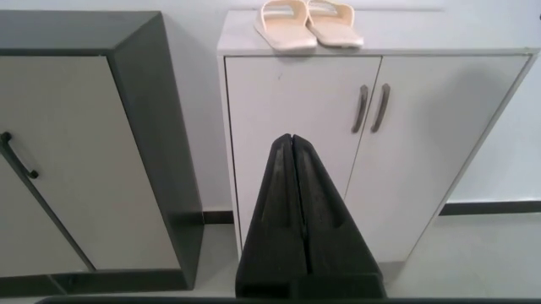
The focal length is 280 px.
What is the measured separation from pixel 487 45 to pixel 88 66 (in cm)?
61.7

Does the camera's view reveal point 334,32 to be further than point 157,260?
No

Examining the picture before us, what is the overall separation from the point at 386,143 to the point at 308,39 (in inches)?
10.10

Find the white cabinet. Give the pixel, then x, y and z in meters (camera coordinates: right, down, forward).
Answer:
(287,118), at (0.029, -0.063, 0.459)

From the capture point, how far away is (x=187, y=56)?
2.078ft

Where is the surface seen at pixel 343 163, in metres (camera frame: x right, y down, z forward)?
(0.141, 0.013, 0.532)

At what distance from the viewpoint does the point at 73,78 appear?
1.384 ft

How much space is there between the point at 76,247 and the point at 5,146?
11.51 inches

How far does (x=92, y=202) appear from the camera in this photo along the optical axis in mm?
572

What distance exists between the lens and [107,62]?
0.409 m

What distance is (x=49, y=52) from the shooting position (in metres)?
0.411

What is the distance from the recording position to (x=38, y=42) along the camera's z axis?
425 millimetres

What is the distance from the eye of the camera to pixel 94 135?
1.579ft

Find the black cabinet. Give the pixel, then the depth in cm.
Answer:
(84, 127), 47.1 cm

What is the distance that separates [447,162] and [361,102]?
0.850ft

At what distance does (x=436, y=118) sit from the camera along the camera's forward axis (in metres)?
0.488

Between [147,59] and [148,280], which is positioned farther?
[148,280]

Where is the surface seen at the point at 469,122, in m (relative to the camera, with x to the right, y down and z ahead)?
(0.364, -0.063, 0.498)

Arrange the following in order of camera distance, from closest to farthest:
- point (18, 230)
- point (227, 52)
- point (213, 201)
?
point (227, 52)
point (18, 230)
point (213, 201)
